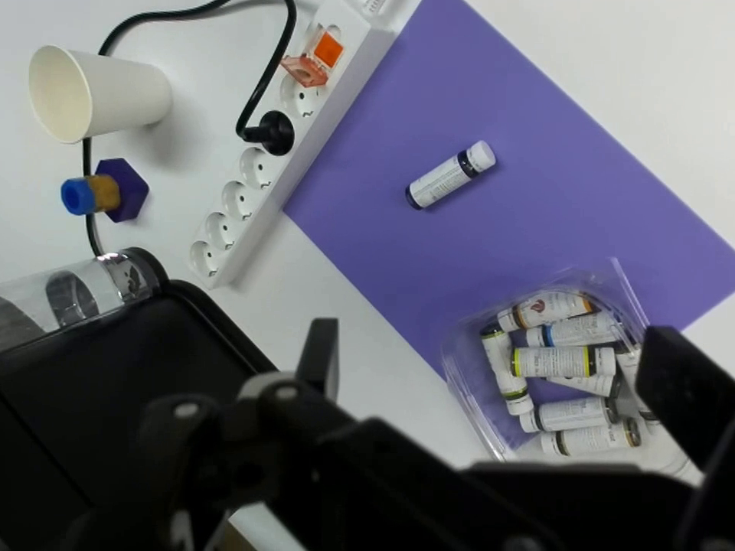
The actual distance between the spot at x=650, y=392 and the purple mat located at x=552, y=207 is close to 31.4 cm.
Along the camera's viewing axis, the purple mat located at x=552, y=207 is 44.6 cm out.
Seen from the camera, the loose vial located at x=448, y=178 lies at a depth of 45.8 cm.
